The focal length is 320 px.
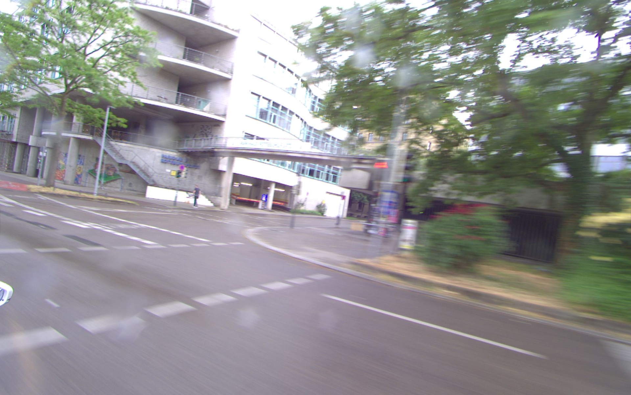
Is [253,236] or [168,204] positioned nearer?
[253,236]

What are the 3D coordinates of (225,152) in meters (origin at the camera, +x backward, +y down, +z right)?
(-28.63, -4.59, -8.08)

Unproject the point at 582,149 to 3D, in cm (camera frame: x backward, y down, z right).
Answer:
(-1104, -185, 903)

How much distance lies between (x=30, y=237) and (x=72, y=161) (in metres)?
30.0

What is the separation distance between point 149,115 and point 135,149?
17.6ft

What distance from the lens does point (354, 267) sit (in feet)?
27.1

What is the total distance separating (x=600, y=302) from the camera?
5.90 m

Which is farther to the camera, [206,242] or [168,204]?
[168,204]

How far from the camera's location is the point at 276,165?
38.3 m

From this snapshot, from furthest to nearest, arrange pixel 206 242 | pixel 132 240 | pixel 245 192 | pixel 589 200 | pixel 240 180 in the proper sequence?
pixel 245 192 > pixel 240 180 > pixel 589 200 > pixel 206 242 > pixel 132 240

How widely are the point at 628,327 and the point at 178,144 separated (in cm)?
3406

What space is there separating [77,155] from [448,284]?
36604mm

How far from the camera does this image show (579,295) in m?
6.21

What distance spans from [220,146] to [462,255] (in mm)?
29248

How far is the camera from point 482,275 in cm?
873

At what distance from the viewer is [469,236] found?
7942 millimetres

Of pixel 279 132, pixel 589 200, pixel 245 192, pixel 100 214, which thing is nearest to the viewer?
pixel 589 200

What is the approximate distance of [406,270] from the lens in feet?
26.4

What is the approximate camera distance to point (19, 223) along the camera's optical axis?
29.6 feet

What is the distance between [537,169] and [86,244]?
673 inches

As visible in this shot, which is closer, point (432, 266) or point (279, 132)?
point (432, 266)

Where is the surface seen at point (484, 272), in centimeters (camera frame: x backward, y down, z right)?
(-973, 190, 502)

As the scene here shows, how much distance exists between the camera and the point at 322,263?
853 cm
